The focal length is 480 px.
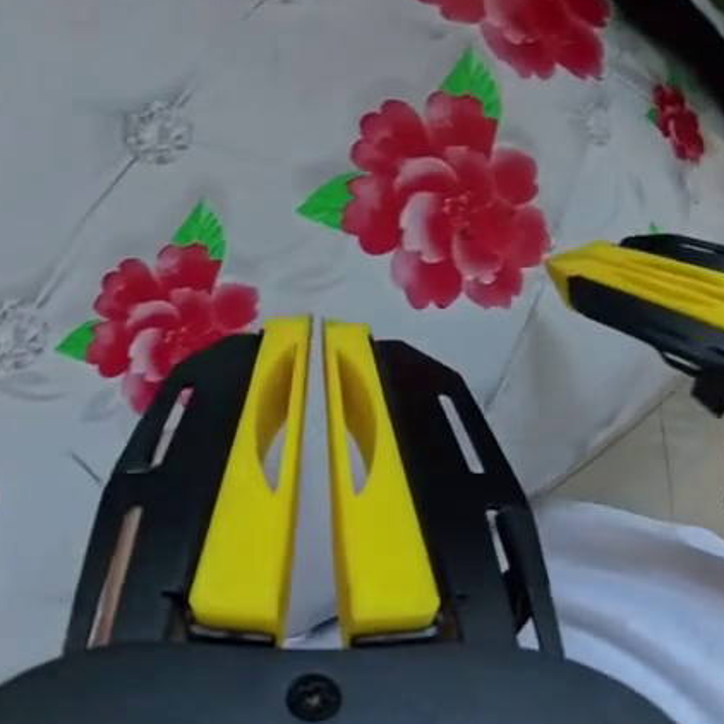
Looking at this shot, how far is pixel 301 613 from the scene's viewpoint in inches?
9.58

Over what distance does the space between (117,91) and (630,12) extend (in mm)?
423

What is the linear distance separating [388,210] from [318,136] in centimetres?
5.5

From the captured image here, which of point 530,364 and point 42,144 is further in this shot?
point 530,364

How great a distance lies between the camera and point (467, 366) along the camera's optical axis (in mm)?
271

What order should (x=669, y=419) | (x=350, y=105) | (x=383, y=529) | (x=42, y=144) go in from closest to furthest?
(x=383, y=529), (x=42, y=144), (x=350, y=105), (x=669, y=419)

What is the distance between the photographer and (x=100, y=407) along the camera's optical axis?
204mm

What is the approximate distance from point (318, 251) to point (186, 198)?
7.1 centimetres

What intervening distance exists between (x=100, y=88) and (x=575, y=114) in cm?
30.8

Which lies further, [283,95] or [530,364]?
[530,364]

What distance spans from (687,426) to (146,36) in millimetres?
1811

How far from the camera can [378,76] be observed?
0.246 metres

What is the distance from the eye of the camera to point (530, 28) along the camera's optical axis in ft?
0.937

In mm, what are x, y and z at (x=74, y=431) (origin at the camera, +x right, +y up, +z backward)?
(-133, -35, -199)

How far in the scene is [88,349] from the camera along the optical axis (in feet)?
0.659

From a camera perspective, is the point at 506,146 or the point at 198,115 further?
the point at 506,146

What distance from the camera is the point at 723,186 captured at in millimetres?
378

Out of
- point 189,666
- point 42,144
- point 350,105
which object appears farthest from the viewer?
point 350,105

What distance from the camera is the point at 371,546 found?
7.2cm

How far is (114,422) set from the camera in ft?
0.677

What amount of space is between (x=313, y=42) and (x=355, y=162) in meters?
0.076

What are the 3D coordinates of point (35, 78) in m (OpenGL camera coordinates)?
(-0.164, 0.141, -0.180)

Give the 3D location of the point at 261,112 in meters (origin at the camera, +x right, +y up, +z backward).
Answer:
(-0.051, 0.128, -0.224)
